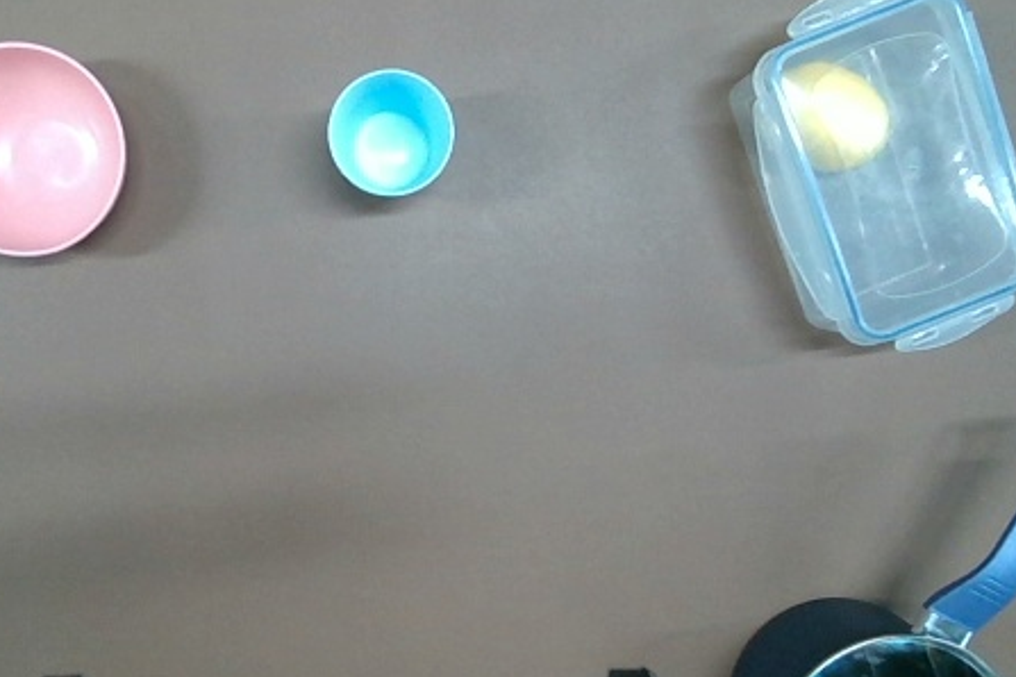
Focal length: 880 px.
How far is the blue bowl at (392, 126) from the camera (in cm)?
61.0
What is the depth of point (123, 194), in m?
0.61
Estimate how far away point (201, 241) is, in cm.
62.0
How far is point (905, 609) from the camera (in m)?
0.66
